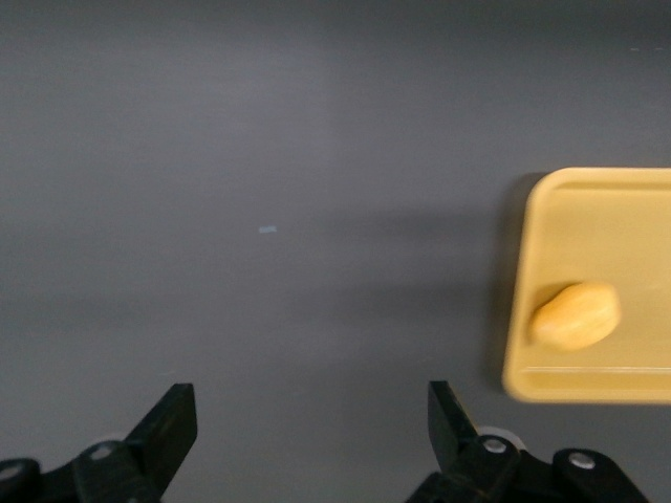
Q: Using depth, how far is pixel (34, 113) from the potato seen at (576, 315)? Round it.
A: 23 inches
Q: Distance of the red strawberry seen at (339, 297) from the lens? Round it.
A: no red strawberry visible
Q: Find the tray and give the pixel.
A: (598, 220)
